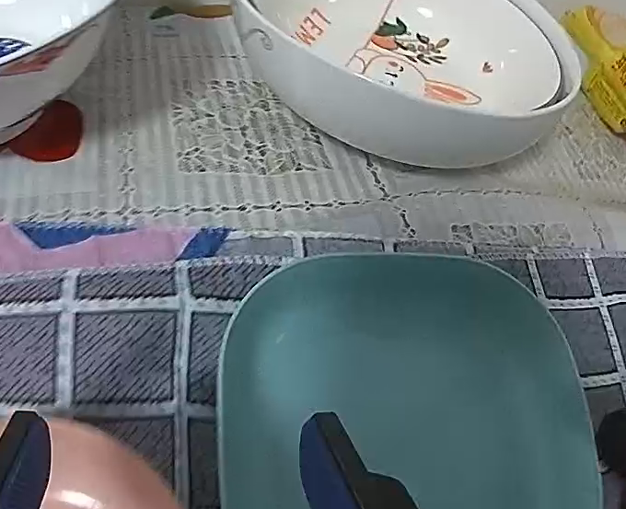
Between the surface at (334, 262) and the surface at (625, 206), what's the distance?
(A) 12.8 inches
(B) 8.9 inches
(B)
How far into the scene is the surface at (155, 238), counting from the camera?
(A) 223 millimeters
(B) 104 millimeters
(A)
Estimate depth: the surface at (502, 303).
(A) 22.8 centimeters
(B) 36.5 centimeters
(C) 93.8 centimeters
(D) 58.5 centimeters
(A)
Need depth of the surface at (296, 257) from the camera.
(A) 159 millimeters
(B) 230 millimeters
(B)
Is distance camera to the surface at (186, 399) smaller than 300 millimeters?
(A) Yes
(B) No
(A)
